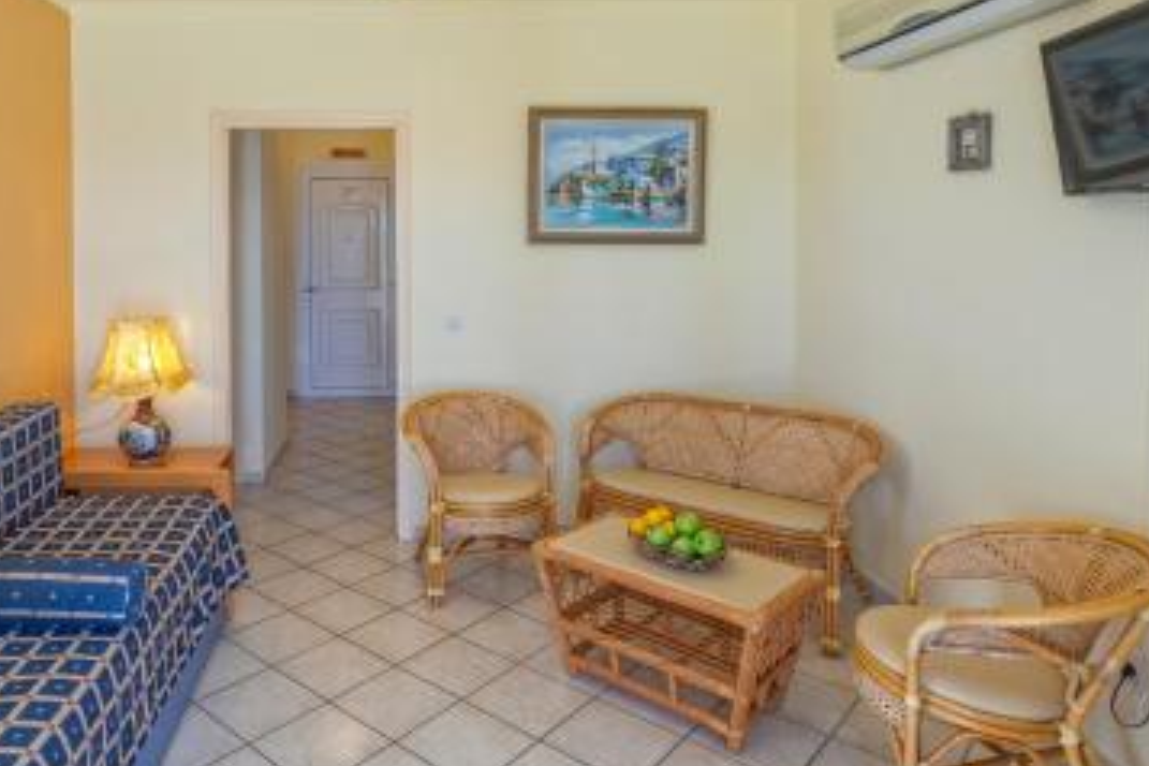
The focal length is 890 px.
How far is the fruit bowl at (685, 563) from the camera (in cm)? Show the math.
Edge pixels: (634, 549), (726, 559)
True span: about 29.1 cm
Span in the image = sqrt((726 - 634)^2 + (559 - 549)^2) = 93 px
Depth = focal length * true span / span in the image = 890 * 29.1 / 93 = 278.5 cm
